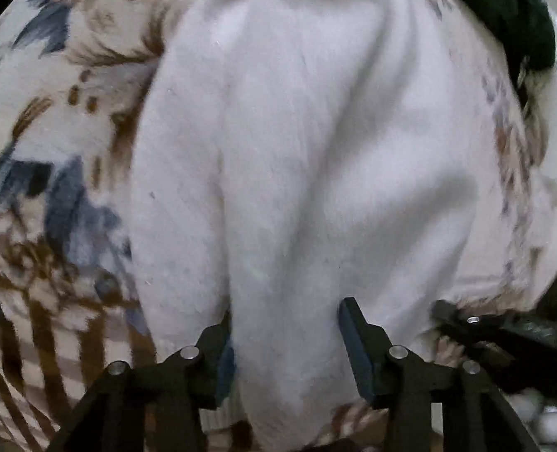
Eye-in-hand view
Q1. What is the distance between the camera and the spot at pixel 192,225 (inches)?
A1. That's 4.5 inches.

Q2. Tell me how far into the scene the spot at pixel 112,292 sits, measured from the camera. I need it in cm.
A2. About 11.5 centimetres.

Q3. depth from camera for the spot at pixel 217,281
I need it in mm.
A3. It's roughly 118 millimetres from the lens.

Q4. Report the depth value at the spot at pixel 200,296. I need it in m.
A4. 0.116 metres from the camera.

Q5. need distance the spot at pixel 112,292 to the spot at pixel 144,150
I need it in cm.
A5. ~7.8 centimetres

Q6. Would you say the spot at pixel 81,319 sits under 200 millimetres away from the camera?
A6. Yes

